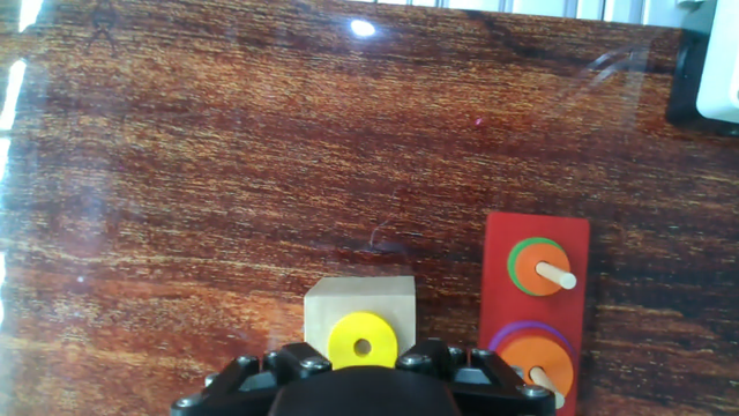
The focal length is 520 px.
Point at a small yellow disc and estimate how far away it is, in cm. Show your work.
Pixel: (363, 340)
Edge pixels: (328, 341), (397, 338)
Span in pixels = √((397 − 328)² + (341 − 338)²) = 69 px
True span ≈ 3.5 cm
Depth = focal length × true span / span in pixels = 520 × 3.5 / 69 = 26.4 cm
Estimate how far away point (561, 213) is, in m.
0.33
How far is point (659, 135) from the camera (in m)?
0.32
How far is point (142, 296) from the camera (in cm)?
34.2
